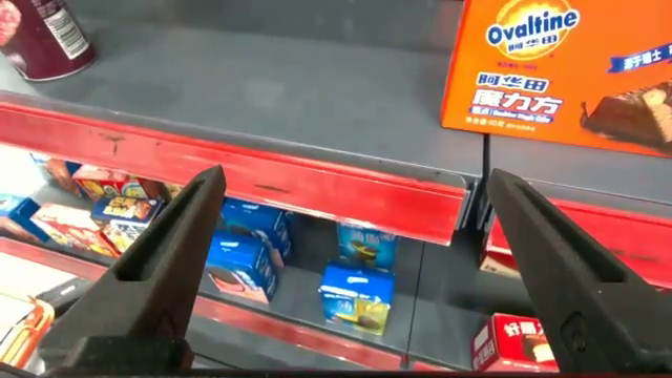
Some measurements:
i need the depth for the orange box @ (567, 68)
18.6 cm
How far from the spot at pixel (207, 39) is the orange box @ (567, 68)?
31.1 cm
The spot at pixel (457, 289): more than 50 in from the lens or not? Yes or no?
no
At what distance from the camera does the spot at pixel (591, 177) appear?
20.4 cm
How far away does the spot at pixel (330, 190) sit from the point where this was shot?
23.8 cm
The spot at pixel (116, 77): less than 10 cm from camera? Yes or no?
no
